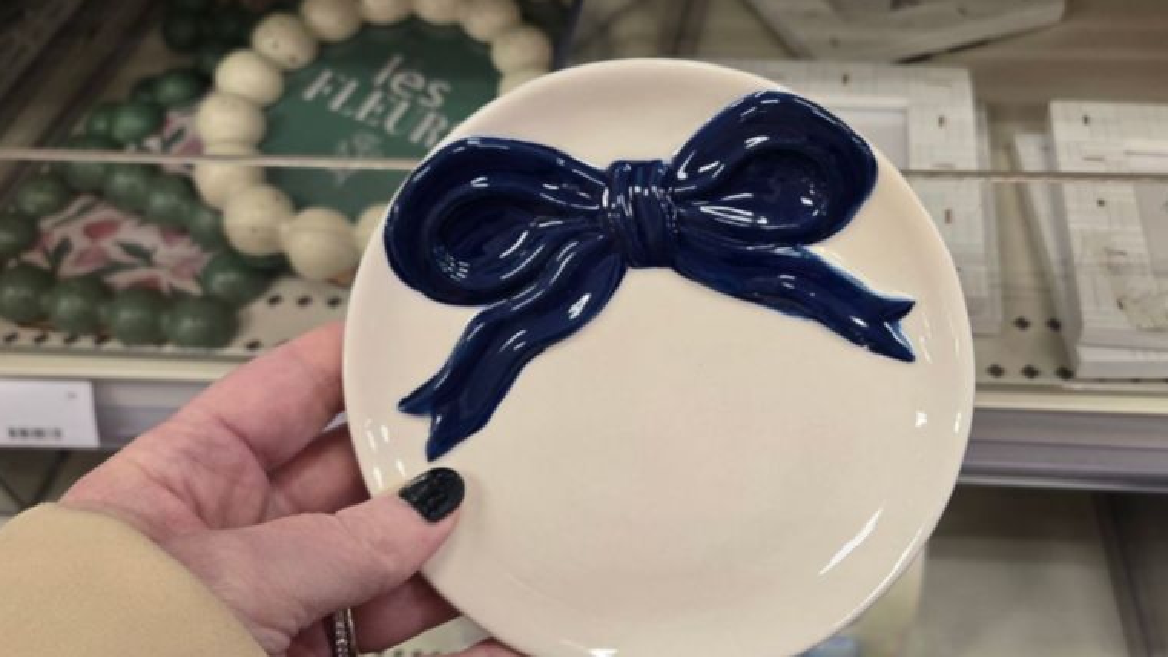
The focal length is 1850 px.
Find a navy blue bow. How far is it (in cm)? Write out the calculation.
Location: (630, 221)
Edges: (404, 281), (869, 189)
Apparent span = √((869 − 404)² + (281 − 189)²) = 474 px
Physical span ≈ 11.6 cm
Depth = focal length × physical span ÷ apparent span = 1850 × 11.6 ÷ 474 = 45.3 cm
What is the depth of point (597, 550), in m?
0.47
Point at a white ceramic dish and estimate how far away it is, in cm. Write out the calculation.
Location: (676, 424)
Edges: (349, 392), (961, 456)
Apparent span = √((961 − 349)² + (456 − 392)²) = 615 px
Physical span ≈ 15.4 cm
Depth = focal length × physical span ÷ apparent span = 1850 × 15.4 ÷ 615 = 46.3 cm
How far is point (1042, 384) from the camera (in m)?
0.51
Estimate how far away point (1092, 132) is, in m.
0.55
